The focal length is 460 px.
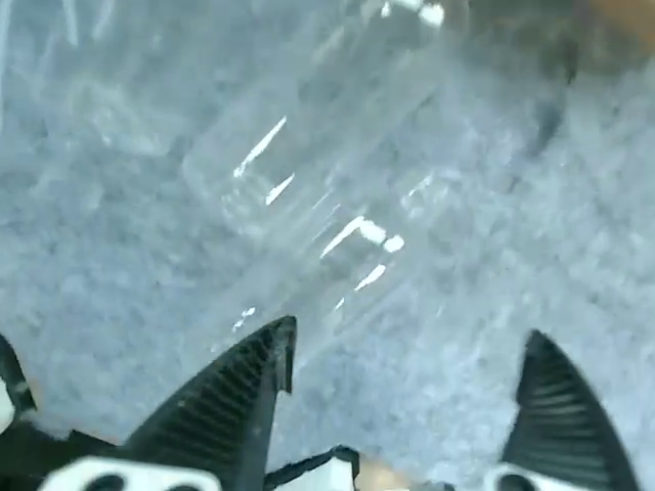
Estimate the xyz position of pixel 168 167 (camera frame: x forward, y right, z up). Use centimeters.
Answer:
(17.1, -6.3, 2.9)

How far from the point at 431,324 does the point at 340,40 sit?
114 millimetres

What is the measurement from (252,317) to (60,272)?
79 mm

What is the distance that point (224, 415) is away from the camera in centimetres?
9.0

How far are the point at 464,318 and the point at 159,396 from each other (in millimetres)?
138

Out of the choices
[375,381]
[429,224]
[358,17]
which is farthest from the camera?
[375,381]

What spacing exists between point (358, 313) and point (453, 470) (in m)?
0.092

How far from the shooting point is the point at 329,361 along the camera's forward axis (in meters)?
0.197

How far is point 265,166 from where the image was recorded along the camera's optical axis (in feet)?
0.558

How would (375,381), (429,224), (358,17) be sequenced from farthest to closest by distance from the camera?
(375,381) → (429,224) → (358,17)

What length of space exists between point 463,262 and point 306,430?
10.4 cm

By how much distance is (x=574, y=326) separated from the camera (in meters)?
0.188

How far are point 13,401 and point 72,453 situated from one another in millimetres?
35

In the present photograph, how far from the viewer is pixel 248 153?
0.169 metres

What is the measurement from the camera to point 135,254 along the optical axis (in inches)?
7.20

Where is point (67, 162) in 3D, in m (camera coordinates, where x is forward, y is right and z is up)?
(0.171, -0.101, 0.031)

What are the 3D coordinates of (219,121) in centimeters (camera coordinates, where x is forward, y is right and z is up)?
(16.5, -4.3, 4.5)

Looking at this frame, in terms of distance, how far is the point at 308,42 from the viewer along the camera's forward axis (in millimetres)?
156

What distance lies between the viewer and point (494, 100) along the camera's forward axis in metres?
0.161

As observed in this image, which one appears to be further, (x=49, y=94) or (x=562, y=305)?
(x=562, y=305)

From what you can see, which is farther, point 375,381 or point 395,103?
point 375,381

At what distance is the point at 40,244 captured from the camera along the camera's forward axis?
183mm
